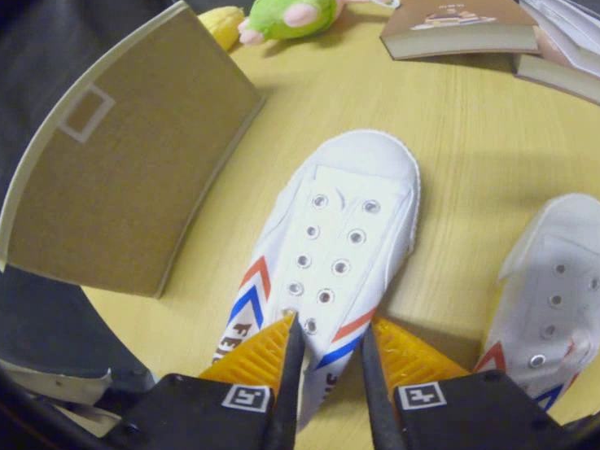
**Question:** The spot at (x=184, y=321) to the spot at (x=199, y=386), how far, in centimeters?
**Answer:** 18.9

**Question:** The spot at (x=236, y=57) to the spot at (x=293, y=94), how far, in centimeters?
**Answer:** 21.7

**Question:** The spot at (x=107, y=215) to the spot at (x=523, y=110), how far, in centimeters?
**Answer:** 37.2

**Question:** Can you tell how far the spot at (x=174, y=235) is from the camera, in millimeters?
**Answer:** 248

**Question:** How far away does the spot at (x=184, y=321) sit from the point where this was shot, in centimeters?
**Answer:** 23.2

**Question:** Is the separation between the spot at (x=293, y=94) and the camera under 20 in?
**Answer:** yes

